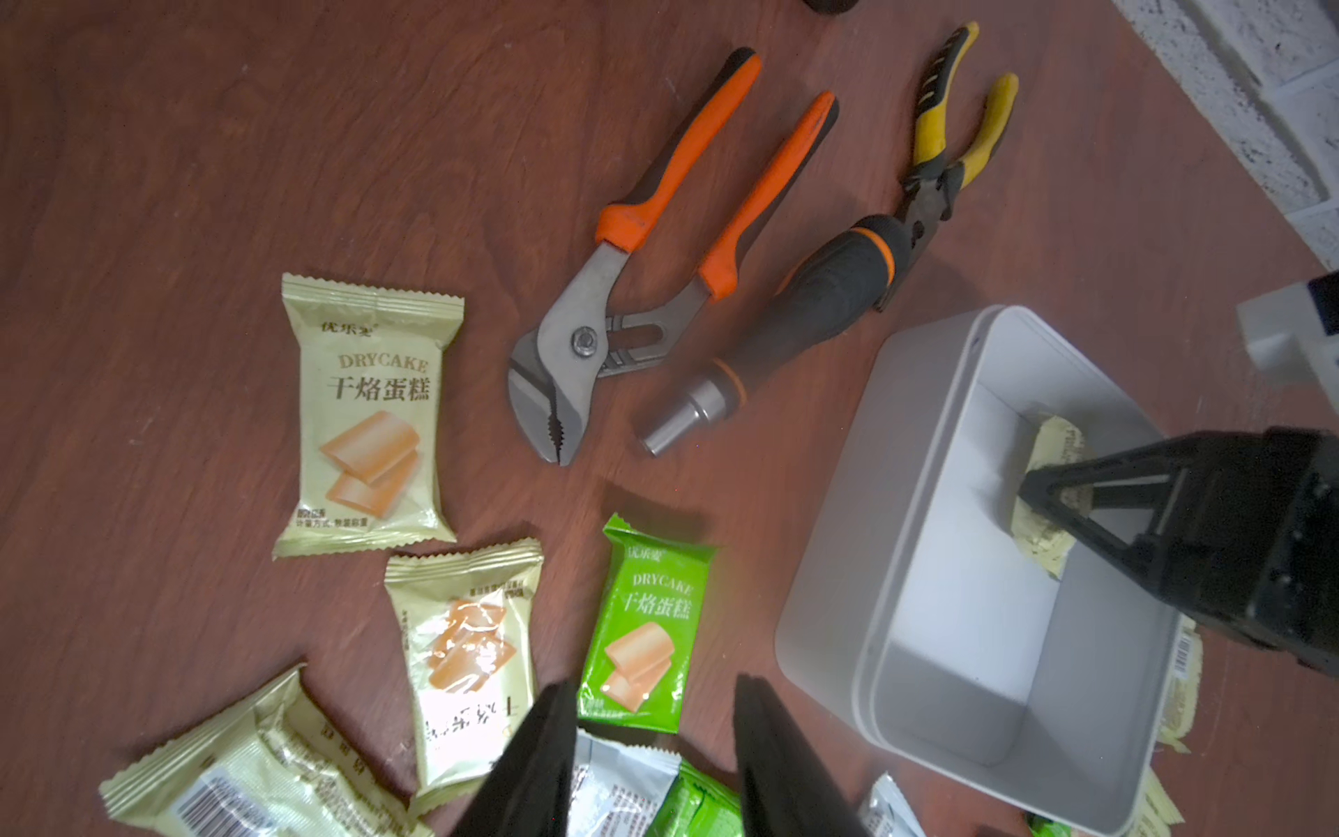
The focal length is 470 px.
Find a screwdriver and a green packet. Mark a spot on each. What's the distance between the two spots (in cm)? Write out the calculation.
Screwdriver: at (844, 277), depth ≈ 20.2 cm
Green packet: at (634, 678), depth ≈ 18.5 cm
Gap in the image plane ≈ 17.8 cm
Depth gap = 20.2 − 18.5 = 1.7 cm
Distance = √(gap in the image plane² + depth gap²) = √(17.8² + 1.7²) = 17.9 cm
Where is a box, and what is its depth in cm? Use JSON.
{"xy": [992, 669], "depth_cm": 26.7}
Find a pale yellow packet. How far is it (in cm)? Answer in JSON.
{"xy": [374, 335], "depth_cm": 15.7}
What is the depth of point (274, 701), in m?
0.149
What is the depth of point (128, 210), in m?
0.147
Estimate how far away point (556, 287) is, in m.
0.192
